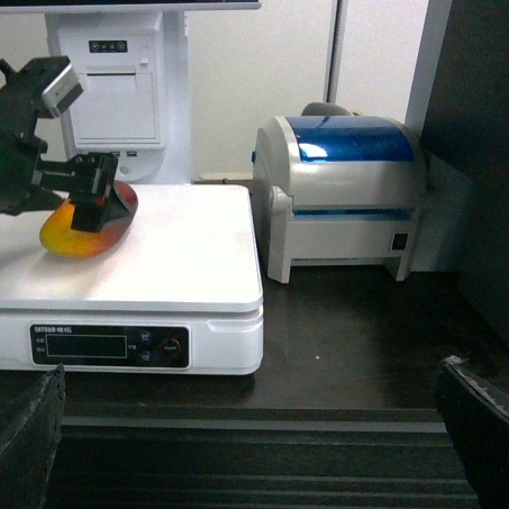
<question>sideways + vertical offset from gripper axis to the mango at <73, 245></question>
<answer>left: 12.5 centimeters / down: 10.2 centimeters</answer>
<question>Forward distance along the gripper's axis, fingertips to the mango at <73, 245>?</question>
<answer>28.0 centimeters</answer>
